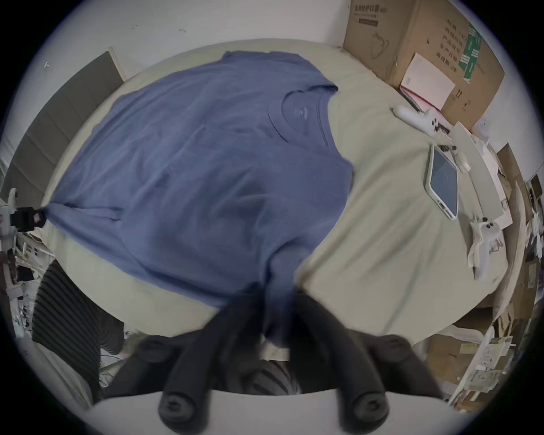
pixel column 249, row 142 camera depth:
15.8 cm
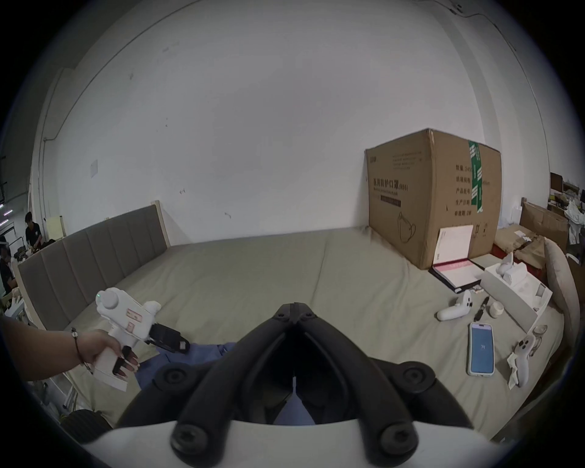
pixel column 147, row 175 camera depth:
101.2 cm
